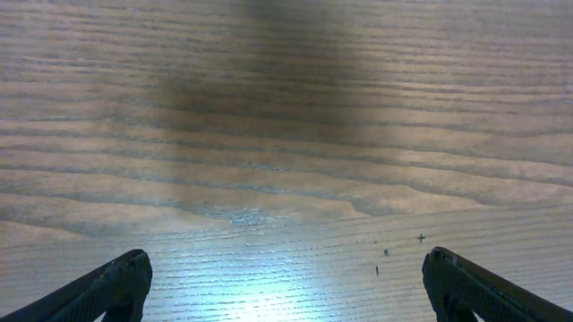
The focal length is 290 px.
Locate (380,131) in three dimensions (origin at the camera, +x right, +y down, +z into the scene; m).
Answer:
(0.063, -0.020, 0.201)

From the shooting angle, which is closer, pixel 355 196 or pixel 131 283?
pixel 131 283

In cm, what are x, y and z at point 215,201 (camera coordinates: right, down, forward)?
(-4.6, 2.5, 18.2)

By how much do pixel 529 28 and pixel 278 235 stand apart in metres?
0.249

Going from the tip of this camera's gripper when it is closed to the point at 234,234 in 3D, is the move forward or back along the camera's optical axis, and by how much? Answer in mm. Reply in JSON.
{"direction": "forward", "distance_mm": 87}

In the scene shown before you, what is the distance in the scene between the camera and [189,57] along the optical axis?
0.604ft

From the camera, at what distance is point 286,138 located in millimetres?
191

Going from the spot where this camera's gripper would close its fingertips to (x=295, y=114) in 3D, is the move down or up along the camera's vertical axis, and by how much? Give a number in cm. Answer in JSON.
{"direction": "up", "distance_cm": 6.5}

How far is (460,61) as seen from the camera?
8.41 inches

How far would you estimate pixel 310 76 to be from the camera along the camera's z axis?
195 millimetres

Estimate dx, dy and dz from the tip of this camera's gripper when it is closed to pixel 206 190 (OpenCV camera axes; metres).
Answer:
(-0.050, -0.015, 0.086)

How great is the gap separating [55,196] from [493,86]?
305mm

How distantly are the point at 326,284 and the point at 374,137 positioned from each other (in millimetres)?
104

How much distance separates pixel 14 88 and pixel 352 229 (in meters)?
0.222

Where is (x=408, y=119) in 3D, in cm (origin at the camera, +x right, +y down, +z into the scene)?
(8.4, -2.9, 20.5)

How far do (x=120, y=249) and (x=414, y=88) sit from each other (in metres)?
0.220

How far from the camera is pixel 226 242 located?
181 millimetres

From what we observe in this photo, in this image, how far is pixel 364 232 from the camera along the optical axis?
7.69 inches

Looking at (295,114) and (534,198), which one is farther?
(534,198)

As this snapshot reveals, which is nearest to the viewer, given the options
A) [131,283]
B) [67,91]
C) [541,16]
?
[131,283]

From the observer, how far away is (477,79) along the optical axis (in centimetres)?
21.5

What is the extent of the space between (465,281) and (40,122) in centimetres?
22.1

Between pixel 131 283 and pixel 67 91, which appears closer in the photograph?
pixel 131 283

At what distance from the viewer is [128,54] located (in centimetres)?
17.9

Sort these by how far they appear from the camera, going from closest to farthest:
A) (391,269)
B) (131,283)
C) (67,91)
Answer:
(131,283), (67,91), (391,269)

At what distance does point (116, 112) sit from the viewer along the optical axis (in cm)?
17.6

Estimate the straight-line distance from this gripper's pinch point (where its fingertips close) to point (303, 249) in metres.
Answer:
0.097
